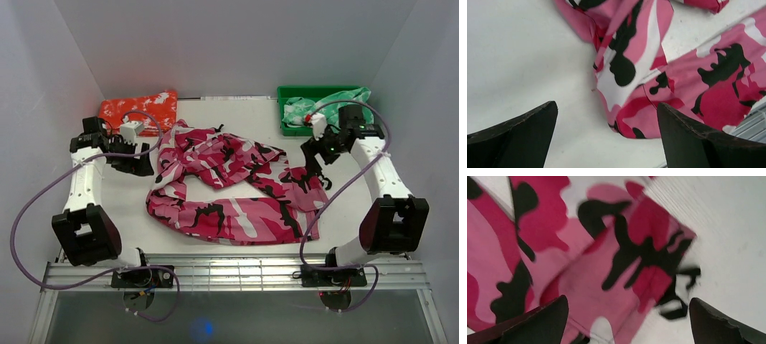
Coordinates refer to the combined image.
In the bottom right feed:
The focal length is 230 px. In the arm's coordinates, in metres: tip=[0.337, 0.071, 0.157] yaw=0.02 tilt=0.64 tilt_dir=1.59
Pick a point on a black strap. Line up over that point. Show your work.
Black strap: pixel (669, 296)
Spot straight below the gripper: (632, 263)
Offset right in the picture ≈ 0.048 m
Offset up in the picture ≈ -0.044 m
Picture right, in the arm's axes = (cos(yaw), sin(yaw)) = (cos(0.02), sin(0.02)) = (1.000, 0.020)
Picture up, in the arm's axes = (-sin(yaw), cos(yaw)) = (-0.020, 1.000)
Move = offset right * picture right + offset up * picture up = 0.048 * (1.000, 0.020) + (-0.044) * (-0.020, 1.000) = (0.049, -0.043) m
Goal = tip + move = (0.337, 0.071) + (0.049, -0.043) = (0.386, 0.028) m
Distance to move = sqrt(0.049^2 + (-0.043)^2) = 0.065 m
Lined up before moving (within 0.02 m)? 0.065 >= 0.02, so no
